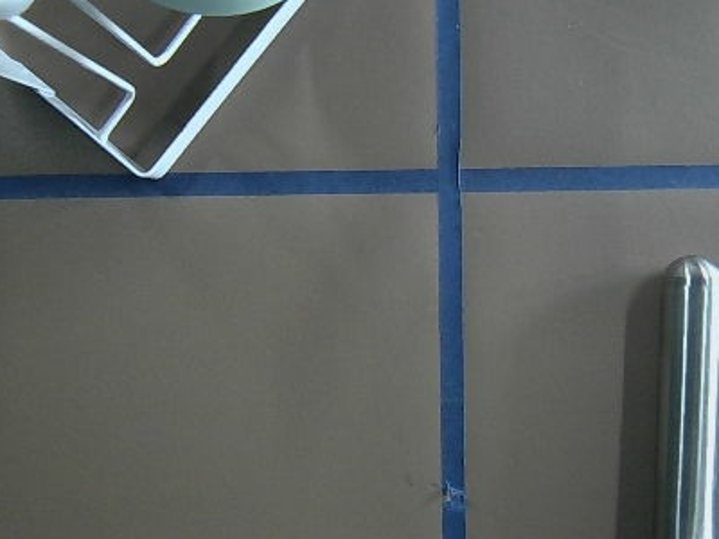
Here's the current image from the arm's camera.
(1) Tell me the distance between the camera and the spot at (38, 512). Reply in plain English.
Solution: Looks like 14.2in.
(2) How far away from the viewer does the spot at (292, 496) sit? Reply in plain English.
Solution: Somewhere near 13.9in.
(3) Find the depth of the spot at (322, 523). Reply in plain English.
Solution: 13.9in, roughly.
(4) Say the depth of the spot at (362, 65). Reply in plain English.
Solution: It's 13.6in away.
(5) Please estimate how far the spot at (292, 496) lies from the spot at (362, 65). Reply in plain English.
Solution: Somewhere around 7.2in.
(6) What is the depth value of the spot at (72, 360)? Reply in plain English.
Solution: It's 14.1in away.
